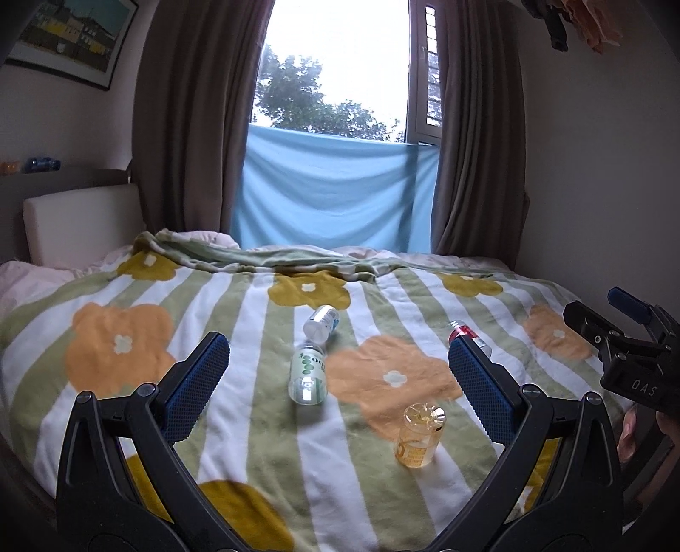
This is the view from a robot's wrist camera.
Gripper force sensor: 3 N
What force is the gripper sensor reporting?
3 N

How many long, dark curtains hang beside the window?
There are two long, dark curtains, one on each side.

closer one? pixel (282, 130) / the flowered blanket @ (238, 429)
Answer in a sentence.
That would be the flowered blanket @ (238, 429).

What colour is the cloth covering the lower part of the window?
Light blue

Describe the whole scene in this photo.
A bed with a striped, flower-patterned blanket stands in front of a window with curtains, and trees are visible outside. A few can-like containers are scattered on the blanket. The dark jaws of a gripper are in the foreground, and a framed picture hangs on the wall at the left.

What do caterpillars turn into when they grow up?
Caterpillars turn into butterflies or moths.

